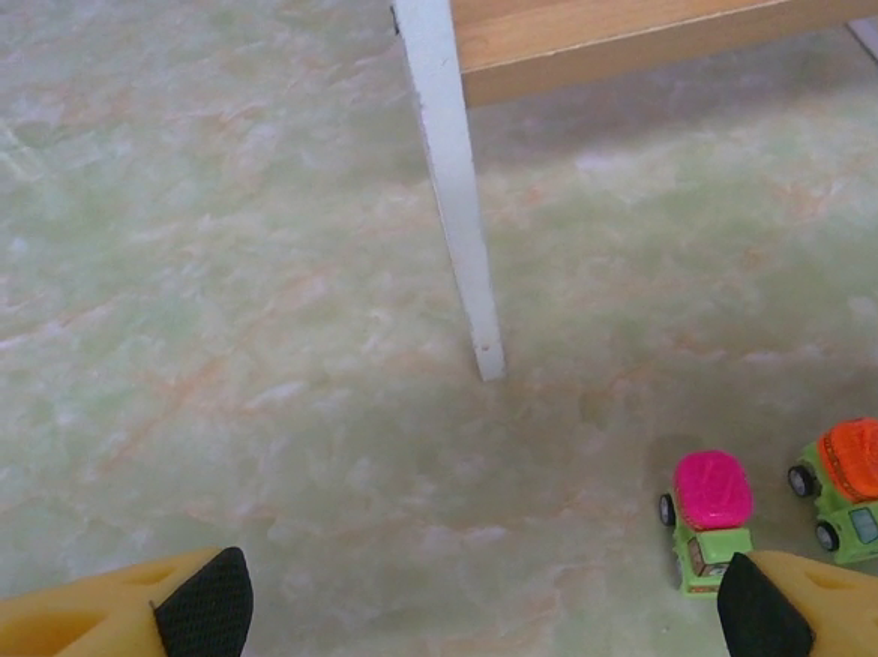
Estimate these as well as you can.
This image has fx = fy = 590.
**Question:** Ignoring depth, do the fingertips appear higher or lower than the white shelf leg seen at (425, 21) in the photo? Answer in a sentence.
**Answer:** In the photo, the fingertips appear lower than the white shelf leg seen at (425, 21).

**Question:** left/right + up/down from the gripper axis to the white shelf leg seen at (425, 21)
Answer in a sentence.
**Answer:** The in-plane displacement from the gripper axis to the white shelf leg seen at (425, 21) amounts to 1.5 cm left and 7.5 cm up.

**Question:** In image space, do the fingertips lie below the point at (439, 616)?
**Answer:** No.

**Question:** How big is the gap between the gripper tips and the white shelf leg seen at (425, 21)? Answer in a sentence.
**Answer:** Measured at the fingertips, my distance to the white shelf leg seen at (425, 21) is 11.0 cm.

